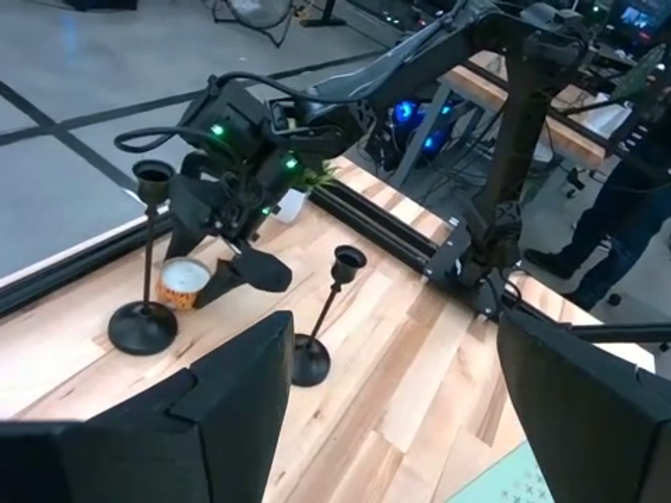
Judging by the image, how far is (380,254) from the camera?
2.494 ft

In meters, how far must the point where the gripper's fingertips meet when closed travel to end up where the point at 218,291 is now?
0.426

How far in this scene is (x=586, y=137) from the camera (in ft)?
5.570

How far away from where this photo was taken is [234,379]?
70 mm

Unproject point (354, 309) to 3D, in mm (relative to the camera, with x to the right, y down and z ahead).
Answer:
(27, 82, 643)

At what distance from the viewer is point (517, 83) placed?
52.2 cm

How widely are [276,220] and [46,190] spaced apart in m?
1.522

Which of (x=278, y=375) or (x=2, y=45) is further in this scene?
(x=2, y=45)

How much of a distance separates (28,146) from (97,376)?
6.387 feet

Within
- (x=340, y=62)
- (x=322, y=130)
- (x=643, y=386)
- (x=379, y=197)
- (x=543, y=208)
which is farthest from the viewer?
(x=340, y=62)

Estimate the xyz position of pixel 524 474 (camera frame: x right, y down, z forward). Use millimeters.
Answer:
(146, 172, 339)

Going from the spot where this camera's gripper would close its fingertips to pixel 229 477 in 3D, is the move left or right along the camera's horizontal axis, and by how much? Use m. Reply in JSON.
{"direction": "left", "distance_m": 0.031}

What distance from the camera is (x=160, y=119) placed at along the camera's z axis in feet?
8.197

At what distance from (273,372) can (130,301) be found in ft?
1.700

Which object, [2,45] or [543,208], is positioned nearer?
[2,45]

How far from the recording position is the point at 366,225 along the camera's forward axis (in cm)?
78.6

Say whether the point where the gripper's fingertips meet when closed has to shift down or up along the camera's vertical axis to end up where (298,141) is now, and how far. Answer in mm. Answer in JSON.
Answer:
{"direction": "up", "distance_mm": 134}

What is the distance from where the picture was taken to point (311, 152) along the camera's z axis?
490mm

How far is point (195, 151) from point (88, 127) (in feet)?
6.962

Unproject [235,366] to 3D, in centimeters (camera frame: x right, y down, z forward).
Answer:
(-1.6, 1.9, 7.5)

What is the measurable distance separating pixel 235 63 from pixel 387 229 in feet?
9.933

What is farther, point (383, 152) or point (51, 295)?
point (383, 152)

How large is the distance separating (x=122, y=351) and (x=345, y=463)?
26.9 cm

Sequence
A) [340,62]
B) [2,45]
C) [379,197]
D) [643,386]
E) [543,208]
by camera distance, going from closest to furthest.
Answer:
1. [643,386]
2. [379,197]
3. [2,45]
4. [543,208]
5. [340,62]

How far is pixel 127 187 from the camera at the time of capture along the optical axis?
203.4 cm

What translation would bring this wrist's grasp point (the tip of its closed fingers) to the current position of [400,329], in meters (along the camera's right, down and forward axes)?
(0.078, 0.091, 0.536)

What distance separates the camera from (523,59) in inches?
19.72
